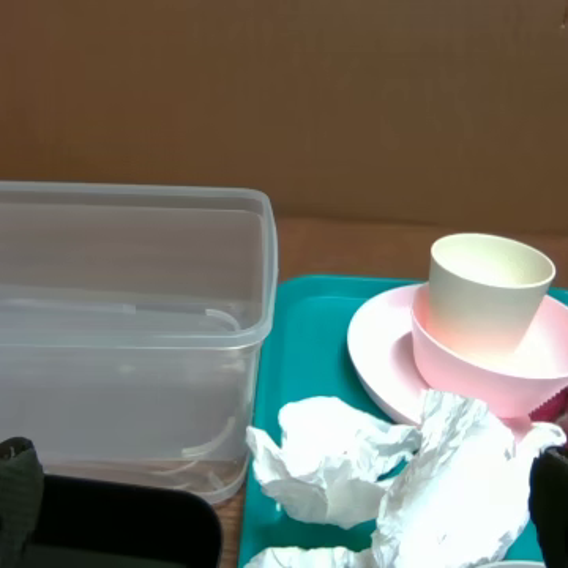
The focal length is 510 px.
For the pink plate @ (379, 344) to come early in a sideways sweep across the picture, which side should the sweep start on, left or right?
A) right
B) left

A) right

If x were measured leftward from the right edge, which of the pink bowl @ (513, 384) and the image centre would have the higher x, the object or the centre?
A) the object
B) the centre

B) the centre

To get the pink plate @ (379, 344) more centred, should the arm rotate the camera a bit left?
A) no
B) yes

A) no

